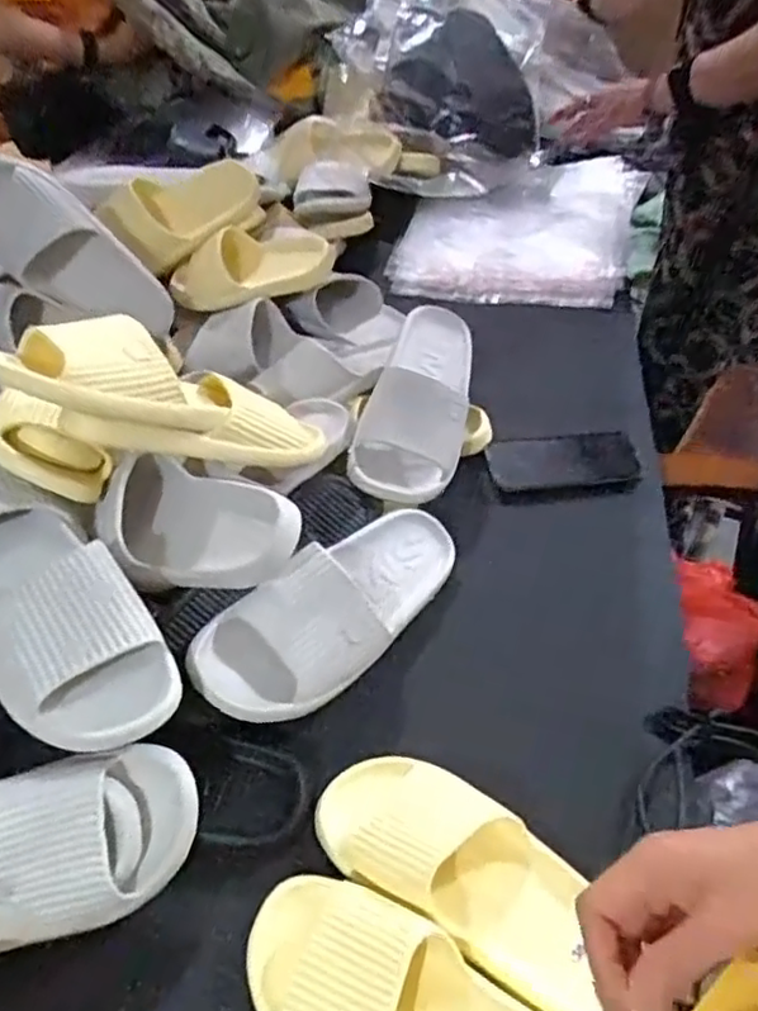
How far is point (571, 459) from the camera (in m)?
0.84
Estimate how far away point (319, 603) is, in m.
0.63
